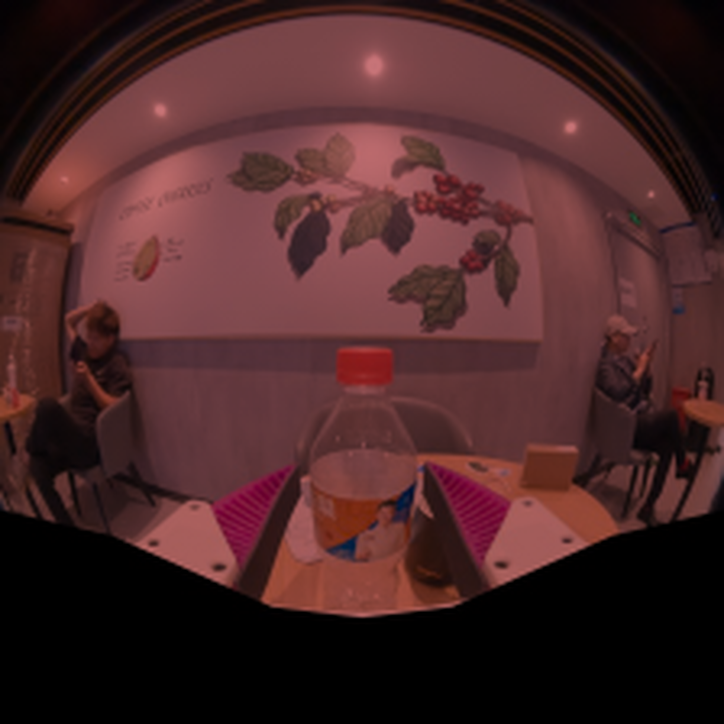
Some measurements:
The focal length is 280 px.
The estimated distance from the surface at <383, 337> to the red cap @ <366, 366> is 4 feet.
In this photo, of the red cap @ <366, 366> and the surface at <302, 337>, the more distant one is the surface at <302, 337>.
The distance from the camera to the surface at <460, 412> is 4 feet.
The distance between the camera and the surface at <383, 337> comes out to 4 feet.
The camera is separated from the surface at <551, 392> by 4 feet.
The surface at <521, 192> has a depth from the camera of 4 feet.
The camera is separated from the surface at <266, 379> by 4 feet.
